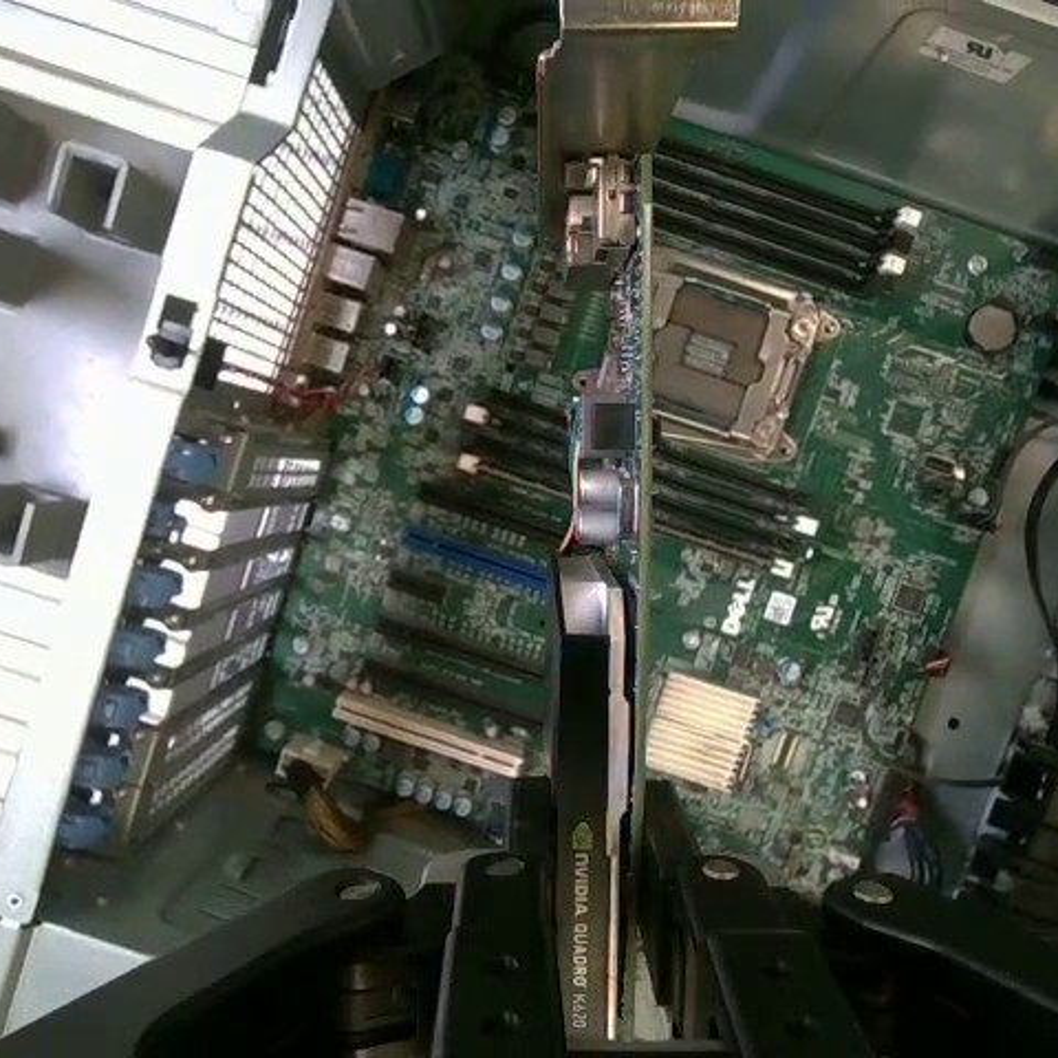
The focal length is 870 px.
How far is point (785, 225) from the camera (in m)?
0.372
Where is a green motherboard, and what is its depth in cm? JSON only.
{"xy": [413, 611], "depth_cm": 38.7}
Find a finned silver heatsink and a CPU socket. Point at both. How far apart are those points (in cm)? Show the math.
Finned silver heatsink: pixel (702, 726), depth: about 38.4 cm
CPU socket: pixel (732, 347), depth: about 37.6 cm
Gap across the image: about 16.6 cm
Depth gap = 38.4 - 37.6 = 0.8 cm
Distance = sqrt(gap across the image^2 + depth gap^2) = sqrt(16.6^2 + 0.8^2) = 16.6 cm
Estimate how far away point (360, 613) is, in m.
0.388
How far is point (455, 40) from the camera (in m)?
0.351
